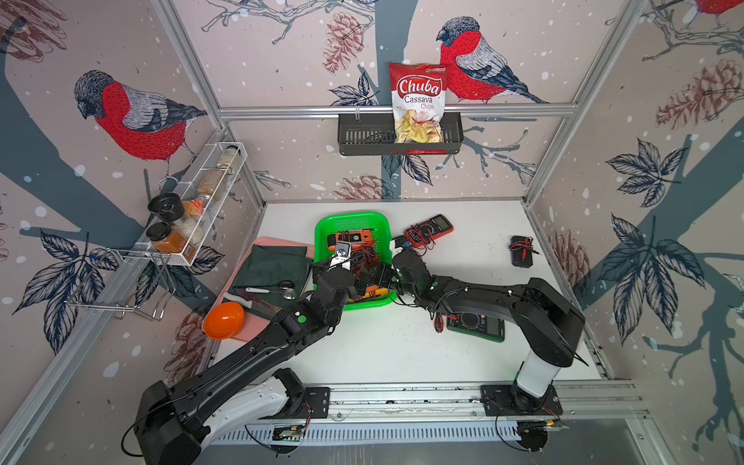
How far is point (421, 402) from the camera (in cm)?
76.0
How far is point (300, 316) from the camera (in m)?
0.541
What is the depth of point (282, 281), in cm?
98.4
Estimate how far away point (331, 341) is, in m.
0.855
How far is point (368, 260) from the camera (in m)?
0.975
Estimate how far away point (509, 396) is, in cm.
73.6
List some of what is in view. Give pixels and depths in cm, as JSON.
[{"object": "dark green cloth", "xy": [262, 264], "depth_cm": 101.8}]
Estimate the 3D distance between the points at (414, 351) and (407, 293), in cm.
23.3
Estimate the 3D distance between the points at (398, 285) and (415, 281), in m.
0.084
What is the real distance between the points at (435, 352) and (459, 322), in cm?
11.4
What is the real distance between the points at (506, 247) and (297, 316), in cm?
83.4
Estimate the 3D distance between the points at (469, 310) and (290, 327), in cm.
36.0
